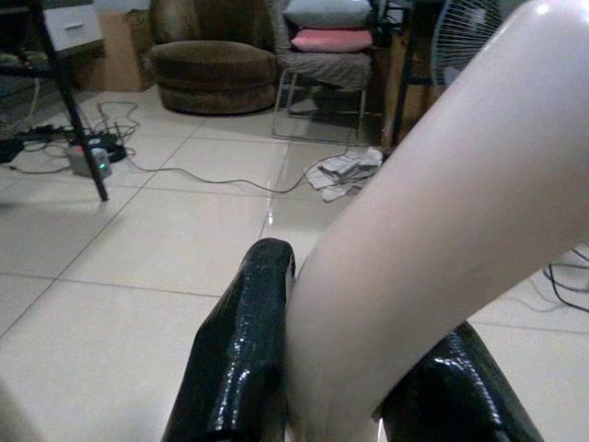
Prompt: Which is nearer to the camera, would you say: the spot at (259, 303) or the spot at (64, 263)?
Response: spot at (259, 303)

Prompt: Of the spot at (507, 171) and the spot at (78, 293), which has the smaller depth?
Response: spot at (507, 171)

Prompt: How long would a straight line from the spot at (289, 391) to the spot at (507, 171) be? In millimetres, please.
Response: 50

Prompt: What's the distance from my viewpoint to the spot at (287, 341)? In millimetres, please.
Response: 64

